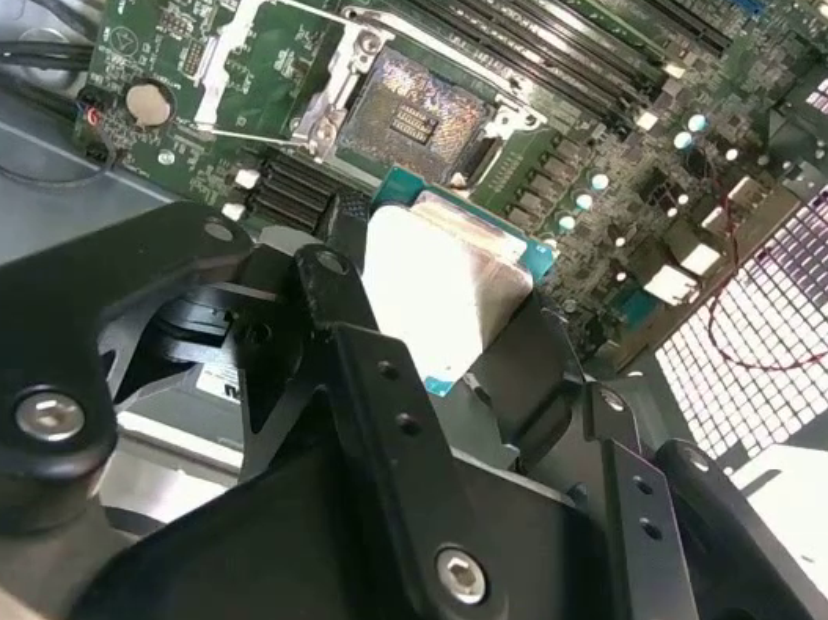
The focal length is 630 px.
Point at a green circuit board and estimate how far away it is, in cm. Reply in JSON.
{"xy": [622, 35], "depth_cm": 26.4}
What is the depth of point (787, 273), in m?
0.268
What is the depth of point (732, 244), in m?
0.302
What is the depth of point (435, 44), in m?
0.272
